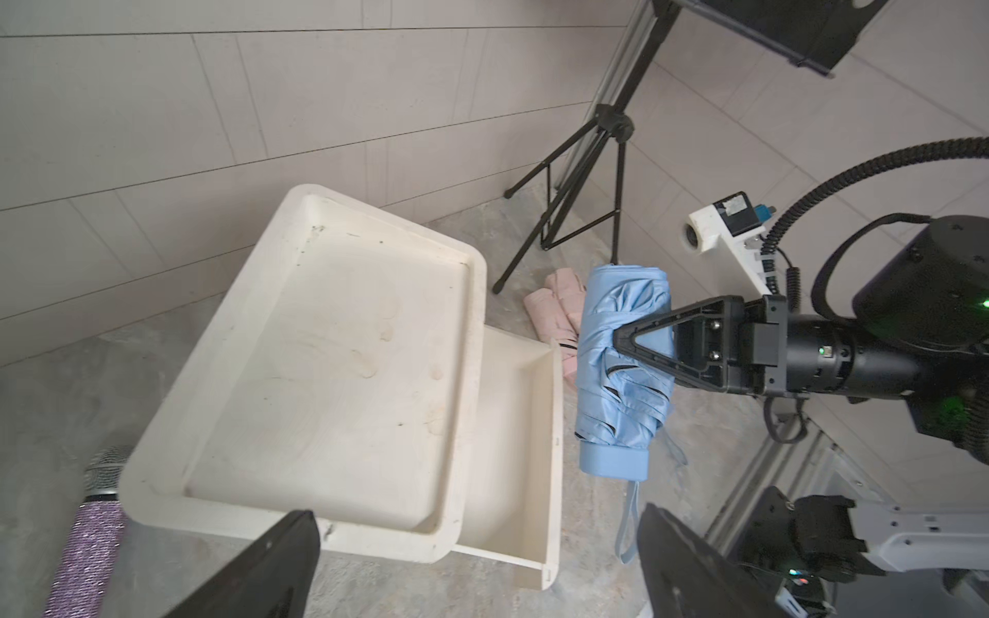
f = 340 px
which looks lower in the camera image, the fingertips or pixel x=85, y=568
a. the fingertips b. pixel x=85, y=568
b
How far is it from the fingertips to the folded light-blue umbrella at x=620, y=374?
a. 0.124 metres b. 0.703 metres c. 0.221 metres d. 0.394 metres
c
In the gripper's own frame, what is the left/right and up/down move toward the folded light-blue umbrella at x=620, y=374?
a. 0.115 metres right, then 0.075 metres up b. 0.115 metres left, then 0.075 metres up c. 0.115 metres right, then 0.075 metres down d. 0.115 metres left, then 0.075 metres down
c
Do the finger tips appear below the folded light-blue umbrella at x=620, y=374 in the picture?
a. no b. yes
b
